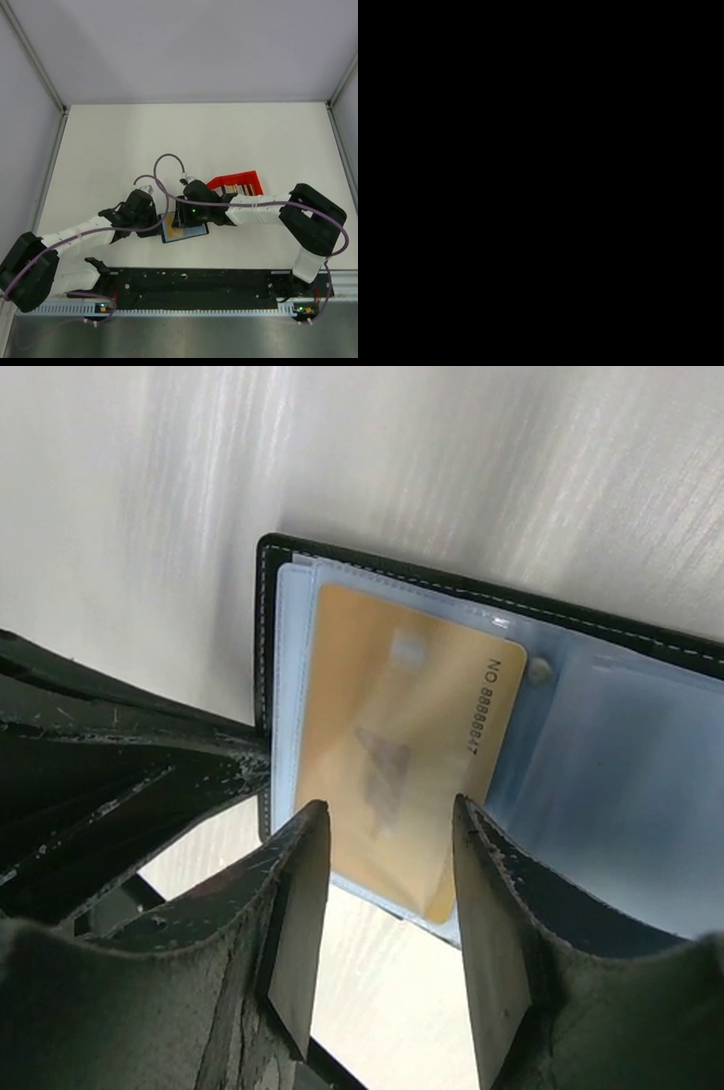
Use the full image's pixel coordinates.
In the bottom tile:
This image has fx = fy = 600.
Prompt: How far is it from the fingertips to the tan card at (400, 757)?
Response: 15mm

